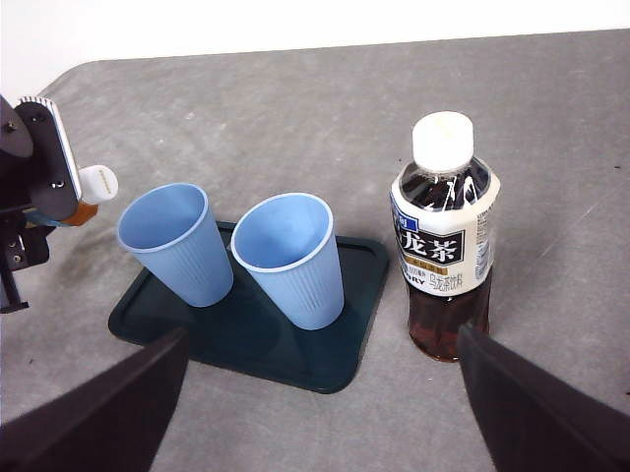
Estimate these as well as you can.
Can you tell if the dark oolong tea bottle located at 443,237 is closer to the camera than the spot at pixel 528,138?
A. No
B. Yes
B. Yes

The spot at pixel 143,146 is how far from the camera?
A. 336 mm
B. 668 mm
B. 668 mm

The spot at pixel 581,137: less than 300 mm from camera?
A. Yes
B. No
B. No

What depth does the camera see the spot at pixel 179,135 at?
A. 668 mm
B. 404 mm
A. 668 mm

